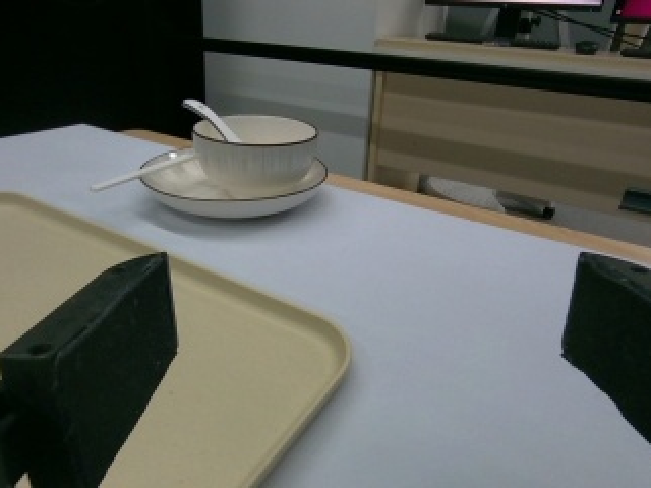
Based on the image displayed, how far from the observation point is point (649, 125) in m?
1.102

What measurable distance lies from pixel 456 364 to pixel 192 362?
0.468 feet

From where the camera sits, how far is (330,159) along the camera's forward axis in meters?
1.645

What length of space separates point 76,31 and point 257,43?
0.443 m

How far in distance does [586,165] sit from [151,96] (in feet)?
4.054

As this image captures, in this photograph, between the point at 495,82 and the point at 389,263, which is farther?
the point at 495,82

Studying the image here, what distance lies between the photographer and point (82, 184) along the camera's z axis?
45.8 cm

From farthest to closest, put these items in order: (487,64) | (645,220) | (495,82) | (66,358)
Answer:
1. (645,220)
2. (487,64)
3. (495,82)
4. (66,358)

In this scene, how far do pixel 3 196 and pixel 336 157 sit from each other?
4.297 ft

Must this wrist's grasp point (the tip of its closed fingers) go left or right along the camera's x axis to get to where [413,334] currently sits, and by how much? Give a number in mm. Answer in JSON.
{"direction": "right", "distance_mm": 43}

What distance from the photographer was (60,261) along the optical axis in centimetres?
31.5

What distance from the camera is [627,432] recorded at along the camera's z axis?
0.205 meters

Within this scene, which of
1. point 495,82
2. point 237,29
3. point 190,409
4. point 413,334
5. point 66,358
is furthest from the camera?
point 237,29

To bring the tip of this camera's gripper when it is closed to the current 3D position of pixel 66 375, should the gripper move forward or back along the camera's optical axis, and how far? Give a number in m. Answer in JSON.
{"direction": "back", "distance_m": 0.053}

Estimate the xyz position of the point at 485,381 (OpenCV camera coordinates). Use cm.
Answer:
(8.5, 7.3, 23.2)

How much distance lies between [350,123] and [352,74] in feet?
0.531

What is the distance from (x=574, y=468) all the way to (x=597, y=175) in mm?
1247

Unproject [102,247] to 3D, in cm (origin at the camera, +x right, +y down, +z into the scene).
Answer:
(-16.7, 0.2, 33.3)

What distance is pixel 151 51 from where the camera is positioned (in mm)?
1206

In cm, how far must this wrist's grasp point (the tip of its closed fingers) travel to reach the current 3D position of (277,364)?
13.9

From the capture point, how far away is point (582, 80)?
0.944m

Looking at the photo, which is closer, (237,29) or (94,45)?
(94,45)

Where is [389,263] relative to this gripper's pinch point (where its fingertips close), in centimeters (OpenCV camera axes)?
(3.9, 0.9, 23.0)

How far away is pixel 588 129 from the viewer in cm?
117.4

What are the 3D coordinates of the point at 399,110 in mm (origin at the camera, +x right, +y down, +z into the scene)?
(242, -434, 1436)

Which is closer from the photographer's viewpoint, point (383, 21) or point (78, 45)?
point (78, 45)

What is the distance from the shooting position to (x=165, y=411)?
0.668 feet
